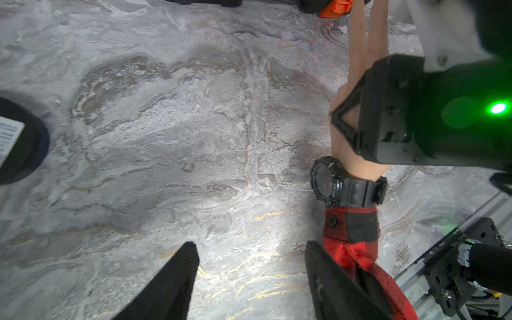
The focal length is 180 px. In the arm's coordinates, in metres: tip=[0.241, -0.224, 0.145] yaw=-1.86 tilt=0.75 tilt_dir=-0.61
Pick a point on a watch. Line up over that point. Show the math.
Watch: pixel (340, 190)
Going straight down, the gripper lands at: (221, 221)
Offset right in the image ~ 0.119 m
Offset up in the image ~ 0.034 m
Image right, in the arm's axes = (cos(yaw), sin(yaw)) = (cos(-1.86), sin(-1.86)) = (-0.285, -0.958)
Image up, in the arm's axes = (-sin(yaw), cos(yaw)) = (0.958, -0.285)
Move = offset right * image right + offset up * image up = 0.119 * (-0.285, -0.958) + 0.034 * (0.958, -0.285) = (-0.001, -0.124) m
Goal = tip + move = (0.241, -0.224) + (-0.001, -0.124) = (0.240, -0.348) m
Distance to move = sqrt((-0.001)**2 + (-0.124)**2) = 0.124 m
Lined up before moving (within 0.02 m)? 0.124 >= 0.02, so no
